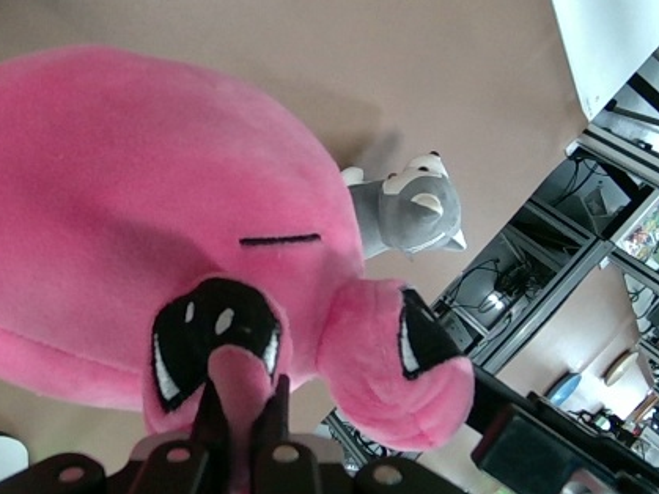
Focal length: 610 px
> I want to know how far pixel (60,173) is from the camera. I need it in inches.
About 7.4 in.
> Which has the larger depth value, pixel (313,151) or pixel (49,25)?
Pixel (49,25).
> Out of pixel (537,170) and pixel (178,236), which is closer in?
Pixel (178,236).
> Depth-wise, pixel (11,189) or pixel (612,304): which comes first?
Pixel (11,189).
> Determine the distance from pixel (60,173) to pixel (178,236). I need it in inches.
About 1.7 in.
